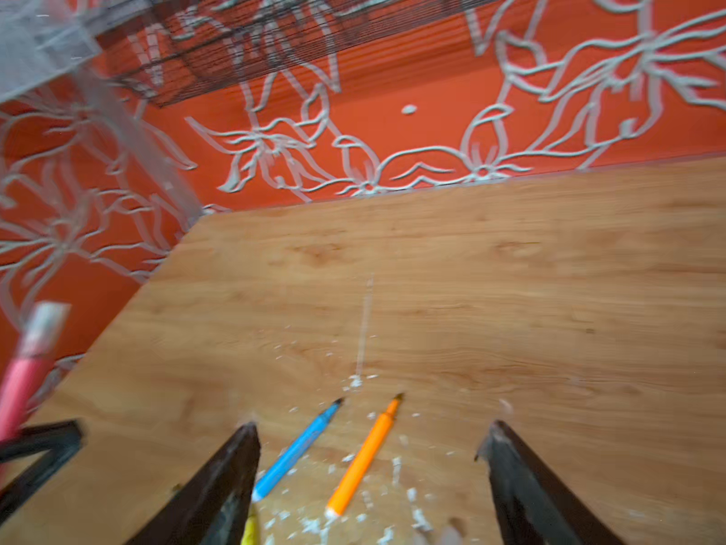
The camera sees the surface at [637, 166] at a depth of 17.5 in.
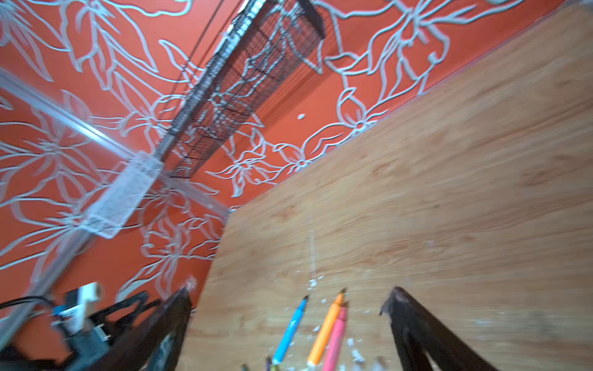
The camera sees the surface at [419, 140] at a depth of 16.7 in.
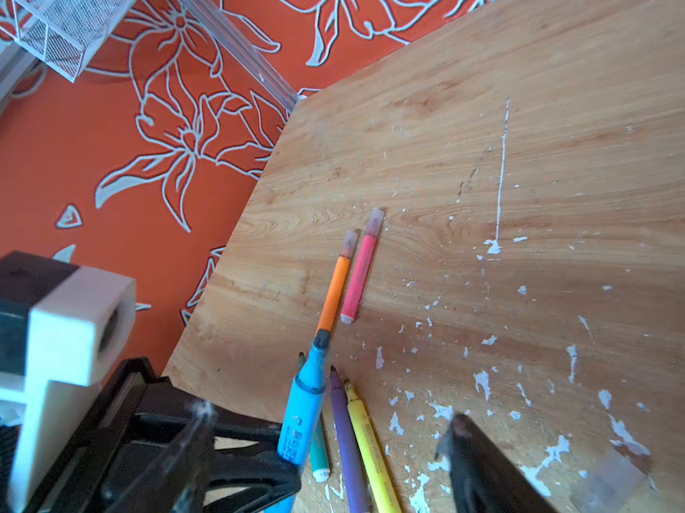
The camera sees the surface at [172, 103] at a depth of 25.7 in.
